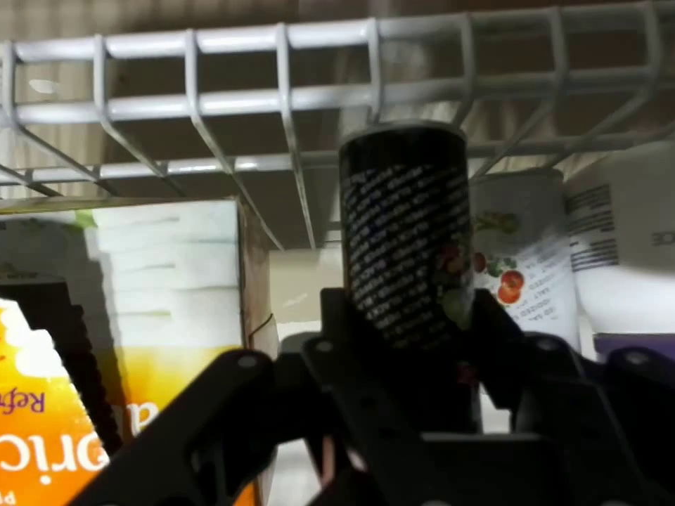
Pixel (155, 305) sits 0.17 m from the camera.
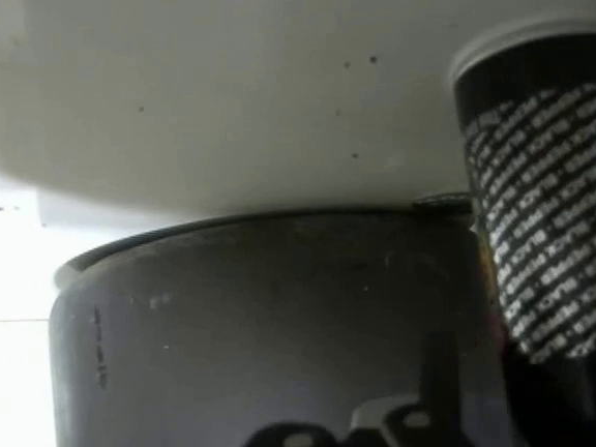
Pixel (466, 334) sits 0.26 m from the camera.
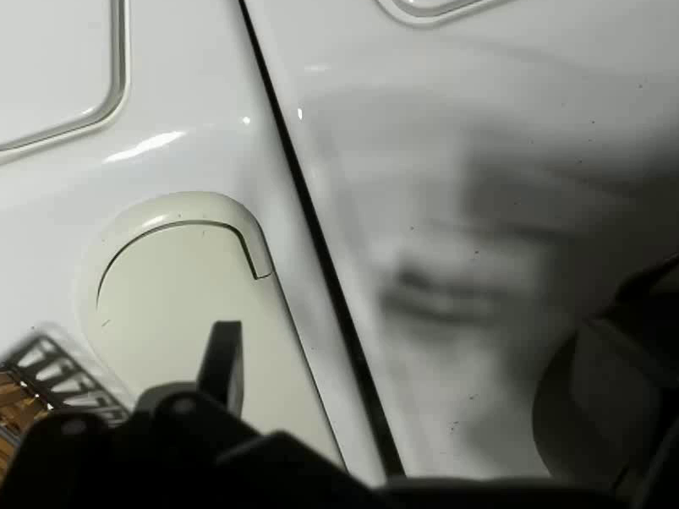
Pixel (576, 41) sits 0.39 m from the camera.
